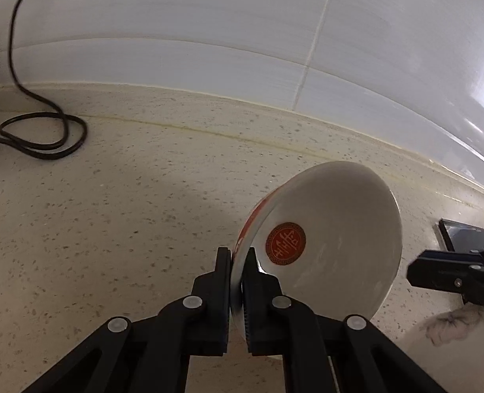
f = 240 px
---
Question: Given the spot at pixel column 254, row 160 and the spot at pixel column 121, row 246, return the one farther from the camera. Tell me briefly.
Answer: The more distant is the spot at pixel column 254, row 160.

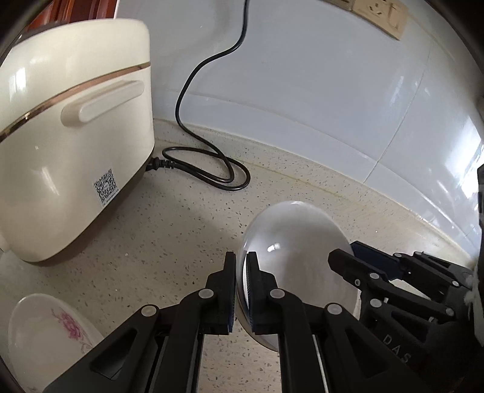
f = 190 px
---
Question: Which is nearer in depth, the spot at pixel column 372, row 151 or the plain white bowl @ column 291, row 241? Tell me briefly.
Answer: The plain white bowl @ column 291, row 241.

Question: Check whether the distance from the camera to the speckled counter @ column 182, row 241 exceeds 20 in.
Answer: no

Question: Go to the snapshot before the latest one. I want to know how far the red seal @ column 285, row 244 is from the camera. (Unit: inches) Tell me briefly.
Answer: 5 in or so.

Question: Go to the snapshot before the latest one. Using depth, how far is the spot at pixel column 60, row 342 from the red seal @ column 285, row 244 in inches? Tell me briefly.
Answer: Around 6 in, point to point.

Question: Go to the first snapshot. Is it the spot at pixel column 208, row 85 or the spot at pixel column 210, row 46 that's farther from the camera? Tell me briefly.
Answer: The spot at pixel column 208, row 85 lies farther out.

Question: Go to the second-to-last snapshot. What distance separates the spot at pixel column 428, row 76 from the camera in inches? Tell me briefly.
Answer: The depth is 7 in.

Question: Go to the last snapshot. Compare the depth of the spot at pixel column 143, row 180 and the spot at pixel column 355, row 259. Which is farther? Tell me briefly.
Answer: Probably the spot at pixel column 143, row 180.

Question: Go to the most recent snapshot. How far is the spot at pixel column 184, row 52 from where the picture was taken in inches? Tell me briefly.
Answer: About 8 in.

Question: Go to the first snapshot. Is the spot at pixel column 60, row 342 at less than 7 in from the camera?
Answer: yes

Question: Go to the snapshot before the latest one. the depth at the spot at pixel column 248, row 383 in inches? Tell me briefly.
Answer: 4 in or so.

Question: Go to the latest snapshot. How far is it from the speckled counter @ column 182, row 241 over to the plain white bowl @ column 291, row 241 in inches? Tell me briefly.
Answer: Around 5 in.

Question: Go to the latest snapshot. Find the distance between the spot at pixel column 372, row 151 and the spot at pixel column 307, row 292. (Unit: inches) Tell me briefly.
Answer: Straight line: 10 in.

